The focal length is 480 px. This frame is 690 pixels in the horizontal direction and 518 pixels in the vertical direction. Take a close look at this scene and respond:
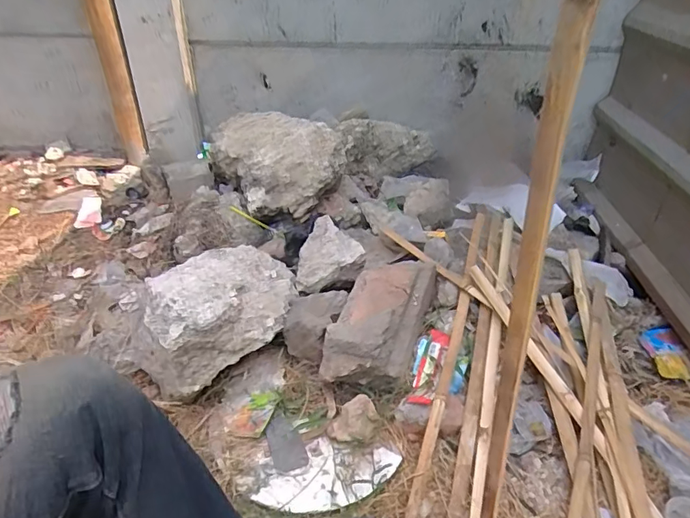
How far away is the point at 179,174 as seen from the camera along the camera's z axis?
1431mm

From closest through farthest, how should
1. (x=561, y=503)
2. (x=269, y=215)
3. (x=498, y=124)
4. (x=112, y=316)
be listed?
(x=561, y=503) → (x=112, y=316) → (x=269, y=215) → (x=498, y=124)

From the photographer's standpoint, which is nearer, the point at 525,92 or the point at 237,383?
the point at 237,383

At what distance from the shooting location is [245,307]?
93.9 cm

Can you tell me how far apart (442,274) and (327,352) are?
14.34 inches

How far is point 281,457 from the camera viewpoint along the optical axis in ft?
2.821

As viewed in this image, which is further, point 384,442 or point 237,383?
point 237,383

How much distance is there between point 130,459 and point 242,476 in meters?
0.453

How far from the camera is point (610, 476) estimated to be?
0.789m

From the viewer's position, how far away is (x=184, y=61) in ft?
4.202

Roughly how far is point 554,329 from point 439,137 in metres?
0.807

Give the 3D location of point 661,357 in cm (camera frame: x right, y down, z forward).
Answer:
(66.9, 20.9, 100.7)

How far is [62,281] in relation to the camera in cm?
118.6

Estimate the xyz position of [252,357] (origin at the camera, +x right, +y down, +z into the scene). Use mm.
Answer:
(-195, 208, 1006)

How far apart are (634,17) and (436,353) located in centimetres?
105.3

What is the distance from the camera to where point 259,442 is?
0.876m

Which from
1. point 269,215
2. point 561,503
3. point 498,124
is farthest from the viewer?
point 498,124

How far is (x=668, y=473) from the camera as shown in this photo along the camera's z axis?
0.791 meters

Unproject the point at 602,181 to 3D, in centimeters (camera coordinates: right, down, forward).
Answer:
(77.8, -23.5, 143.7)

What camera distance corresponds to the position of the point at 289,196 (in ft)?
3.953

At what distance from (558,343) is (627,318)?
21.5 cm

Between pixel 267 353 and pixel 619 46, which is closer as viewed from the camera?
pixel 267 353

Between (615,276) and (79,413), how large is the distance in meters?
1.204
